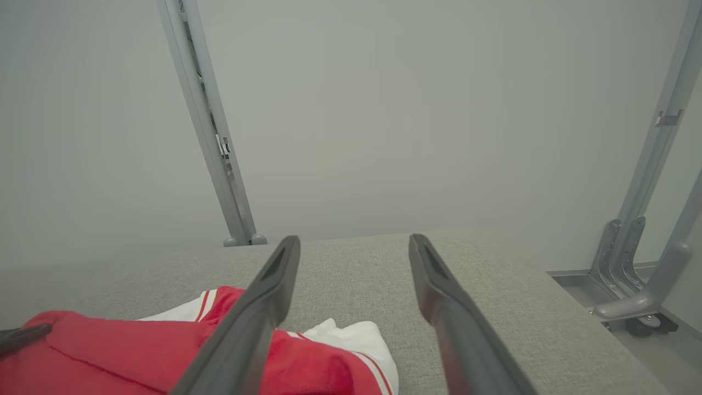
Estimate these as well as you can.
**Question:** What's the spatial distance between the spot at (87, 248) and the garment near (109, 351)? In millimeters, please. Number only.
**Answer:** 760

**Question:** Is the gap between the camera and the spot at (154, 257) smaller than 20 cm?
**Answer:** No

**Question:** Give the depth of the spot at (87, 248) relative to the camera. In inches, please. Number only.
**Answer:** 28.8

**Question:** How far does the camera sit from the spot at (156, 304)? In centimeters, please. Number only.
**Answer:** 30.0

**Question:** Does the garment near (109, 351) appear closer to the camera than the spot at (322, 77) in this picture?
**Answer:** Yes

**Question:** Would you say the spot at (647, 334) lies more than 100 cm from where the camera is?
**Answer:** No

